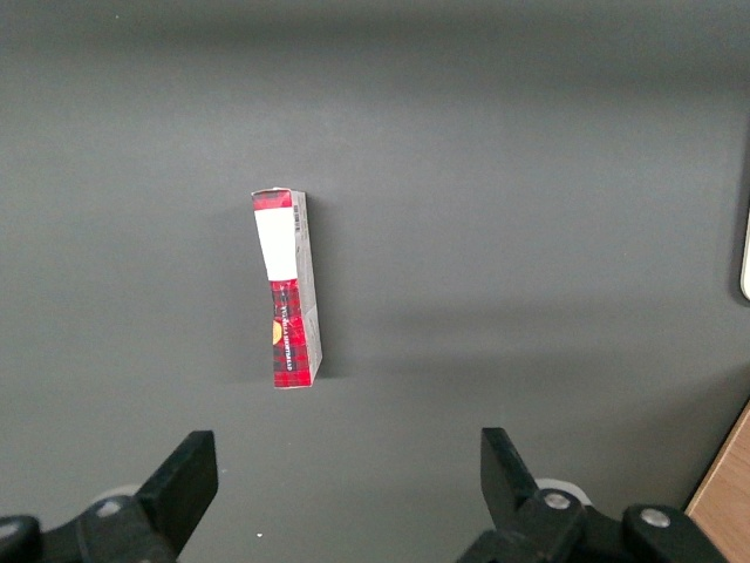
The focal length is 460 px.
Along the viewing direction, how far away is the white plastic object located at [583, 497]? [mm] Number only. 582
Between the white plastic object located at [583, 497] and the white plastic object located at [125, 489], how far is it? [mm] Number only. 609
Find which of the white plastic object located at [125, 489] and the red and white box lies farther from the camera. white plastic object
